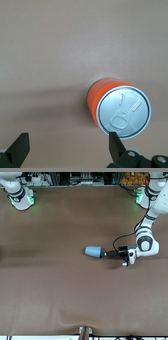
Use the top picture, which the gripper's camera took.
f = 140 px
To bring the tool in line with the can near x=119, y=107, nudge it right.
